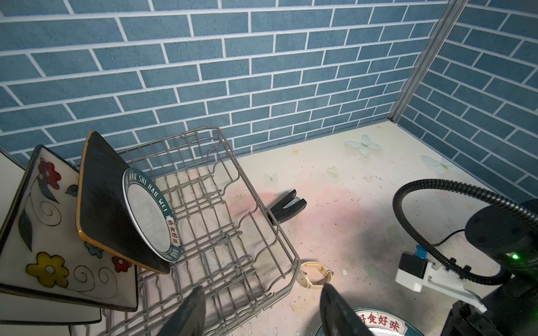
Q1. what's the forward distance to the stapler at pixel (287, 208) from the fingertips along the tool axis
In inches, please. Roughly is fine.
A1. 12 in.

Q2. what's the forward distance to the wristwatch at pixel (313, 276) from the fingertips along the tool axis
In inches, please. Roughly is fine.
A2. 8 in.

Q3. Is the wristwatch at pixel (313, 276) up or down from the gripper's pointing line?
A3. Down.

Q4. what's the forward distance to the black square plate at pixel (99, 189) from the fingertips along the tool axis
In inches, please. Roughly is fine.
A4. 7 in.

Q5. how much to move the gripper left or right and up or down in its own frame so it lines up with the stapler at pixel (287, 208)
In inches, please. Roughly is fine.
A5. 2 in right, 7 in down.

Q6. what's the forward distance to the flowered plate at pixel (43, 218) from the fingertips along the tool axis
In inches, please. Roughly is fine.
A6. 5 in.

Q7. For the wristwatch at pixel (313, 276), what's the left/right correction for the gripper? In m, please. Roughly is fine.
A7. 0.10 m right.

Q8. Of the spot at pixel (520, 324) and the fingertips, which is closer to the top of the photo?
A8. The fingertips.

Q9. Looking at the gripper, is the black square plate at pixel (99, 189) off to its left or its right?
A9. Left.

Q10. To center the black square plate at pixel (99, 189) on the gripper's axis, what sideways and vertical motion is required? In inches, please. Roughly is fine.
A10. 9 in left, 2 in down.

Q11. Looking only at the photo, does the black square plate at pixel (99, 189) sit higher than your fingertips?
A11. Yes.

